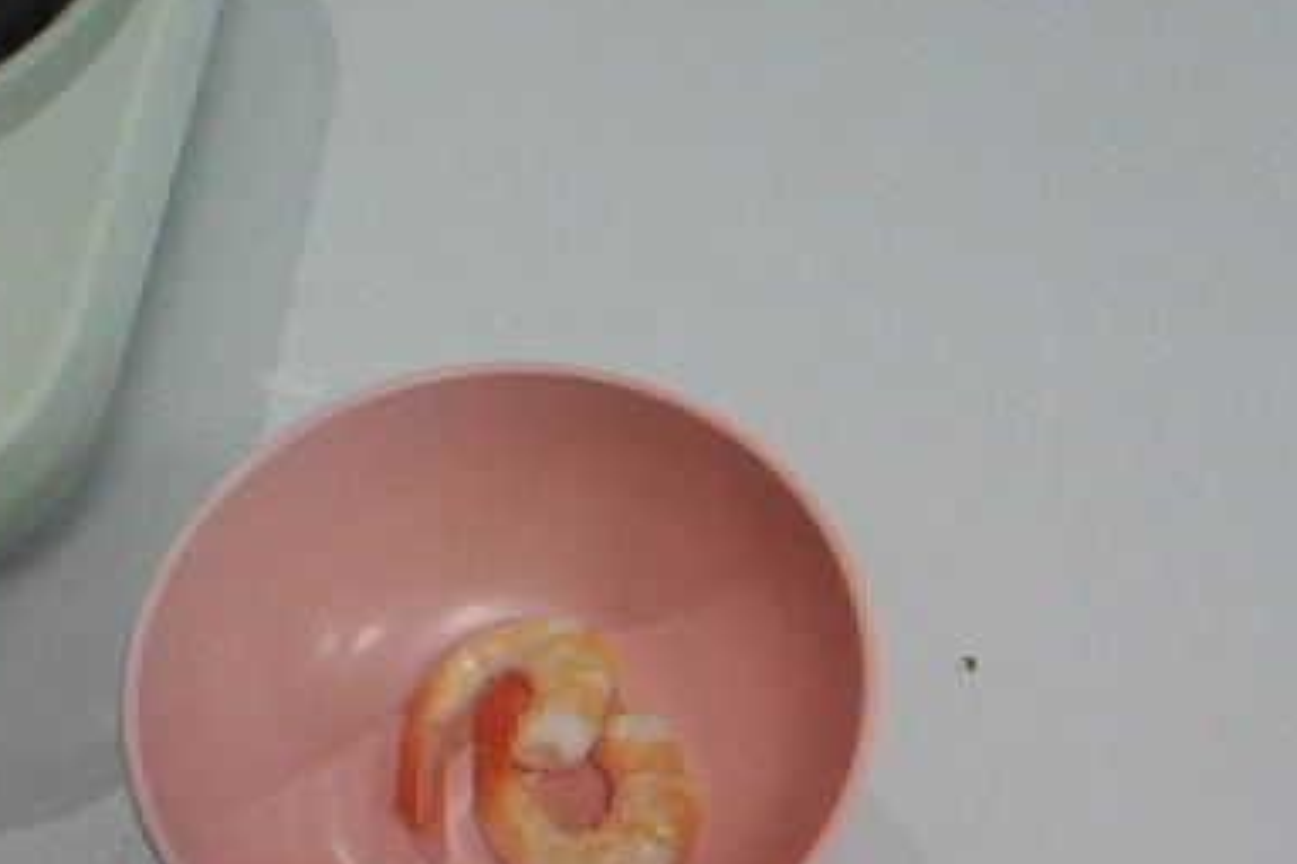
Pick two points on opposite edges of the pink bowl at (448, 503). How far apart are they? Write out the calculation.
Actual size ≈ 13.3 cm
Opposite edges: (123, 699), (872, 699)
Size in the image = 872 - 123 = 749 px
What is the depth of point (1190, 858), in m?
0.343
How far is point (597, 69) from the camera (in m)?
0.451
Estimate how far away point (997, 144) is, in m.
0.438
